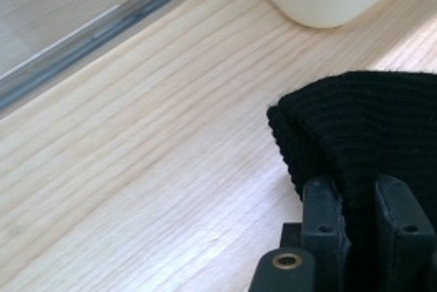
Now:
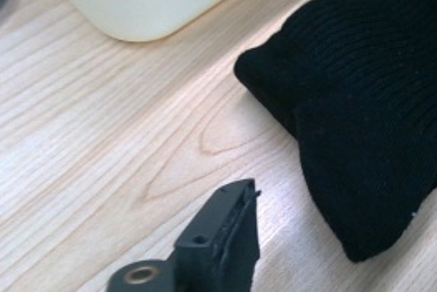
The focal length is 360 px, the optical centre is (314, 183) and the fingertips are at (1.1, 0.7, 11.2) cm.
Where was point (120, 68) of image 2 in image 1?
[300, 51]
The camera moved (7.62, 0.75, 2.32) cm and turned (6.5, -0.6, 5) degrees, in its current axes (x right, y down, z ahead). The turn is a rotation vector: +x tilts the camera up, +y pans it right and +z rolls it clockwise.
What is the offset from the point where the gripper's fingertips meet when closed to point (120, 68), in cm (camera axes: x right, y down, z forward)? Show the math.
Match in image 1: (300, 51)
Lens distortion: small
Without the rotation = (300, 51) rotated by (-6.5, 0.6, -5) degrees = (295, 97)
Parallax in x = 295 - 120 = 175 px
Pixels from centre = 295 - 314 = -19 px
Depth = (focal length * move right - pixels from centre * move ahead) / parallax = (360 * 7.62 - (-19) * 2.32) / 175 = (2743.2 - (-44.08)) / 175 = 2787.28 / 175 = 15.9 cm
Right of the camera = (x - centre x) * depth / focal length = (120 - 314) * 15.9 / 360 = -8.6 cm
Down from the camera = (y - centre y) * depth / focal length = (68 - 183) * 15.9 / 360 = -5.1 cm
Offset = (right, down, depth) - fingertips = (-8.6, -5.1, 15.9) - (1.1, 0.7, 11.2) = (-9.7, -5.8, 4.7) cm
Would closing now pinch that exact spot? no
